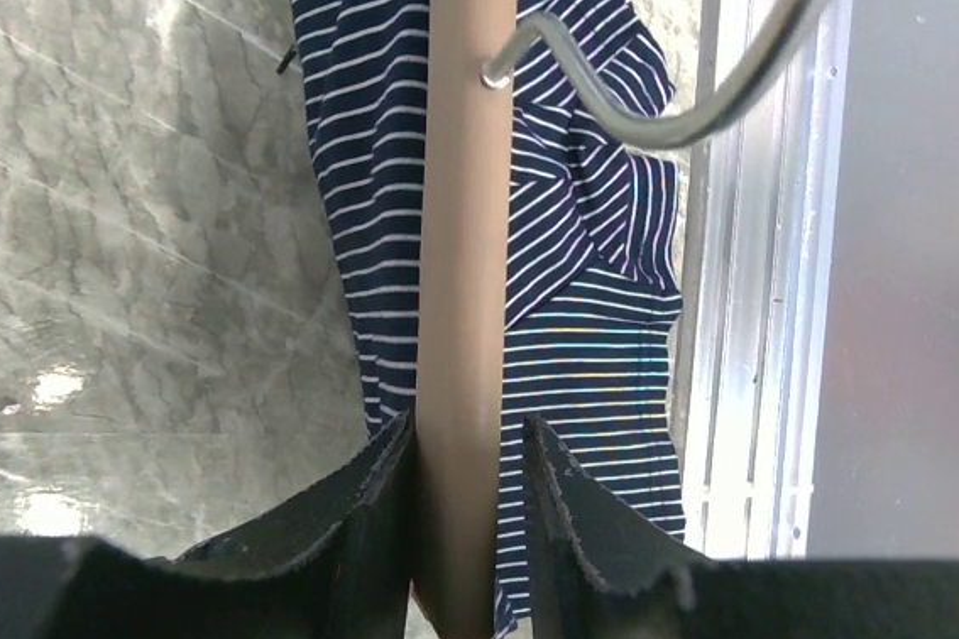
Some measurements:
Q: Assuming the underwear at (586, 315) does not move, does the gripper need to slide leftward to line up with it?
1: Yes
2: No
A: 2
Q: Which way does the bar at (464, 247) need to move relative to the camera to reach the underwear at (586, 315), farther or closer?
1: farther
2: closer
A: 1
